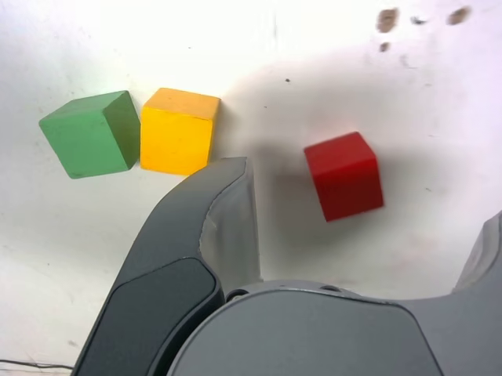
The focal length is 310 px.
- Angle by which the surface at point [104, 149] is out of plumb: 88 degrees
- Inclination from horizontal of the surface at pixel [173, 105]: 90 degrees
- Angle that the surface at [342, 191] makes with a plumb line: 87 degrees
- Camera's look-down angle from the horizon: 57 degrees
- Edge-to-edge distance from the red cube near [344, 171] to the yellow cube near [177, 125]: 6.3 centimetres
